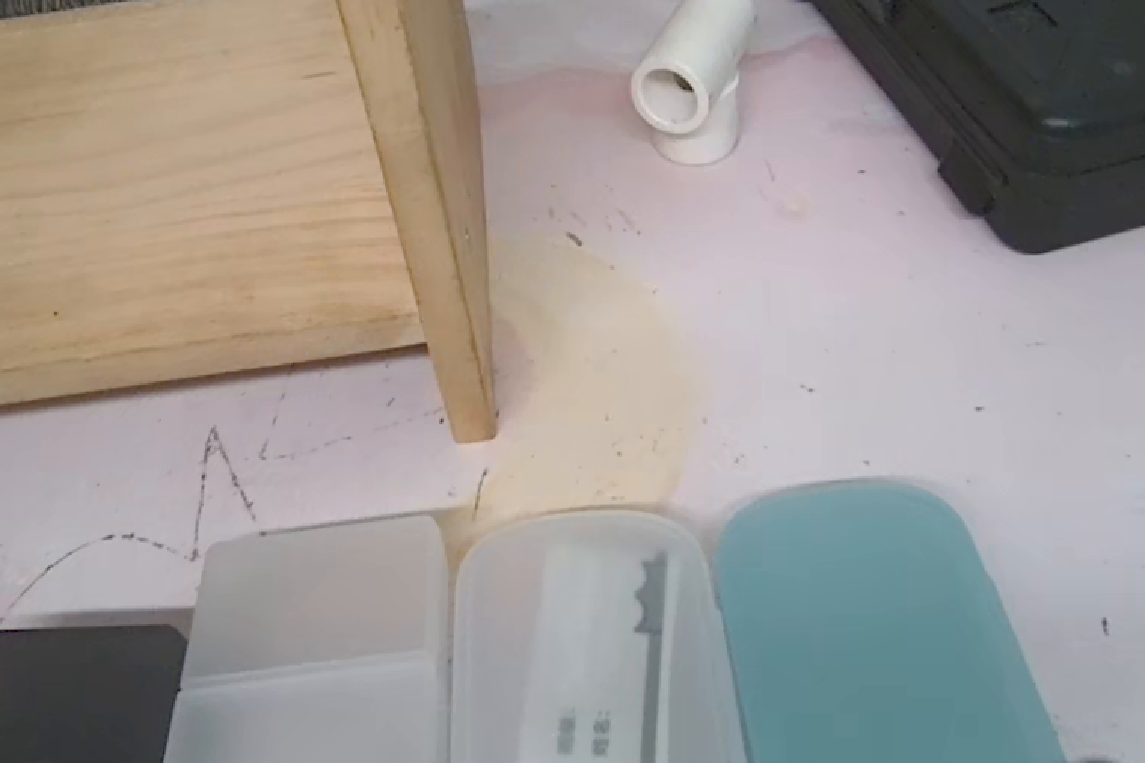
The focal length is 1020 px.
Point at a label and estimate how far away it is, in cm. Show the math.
Location: (593, 723)
Endpoints: (528, 675), (667, 682)
Span in pixels = √((667 − 528)² + (682 − 675)²) = 139 px
Physical span ≈ 3.7 cm
Depth = focal length × physical span / span in pixels = 1020 × 3.7 / 139 = 27.2 cm
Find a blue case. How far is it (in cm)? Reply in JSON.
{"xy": [895, 723], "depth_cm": 26.1}
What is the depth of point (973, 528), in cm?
31.3
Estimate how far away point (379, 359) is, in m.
0.383
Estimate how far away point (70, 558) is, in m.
0.337
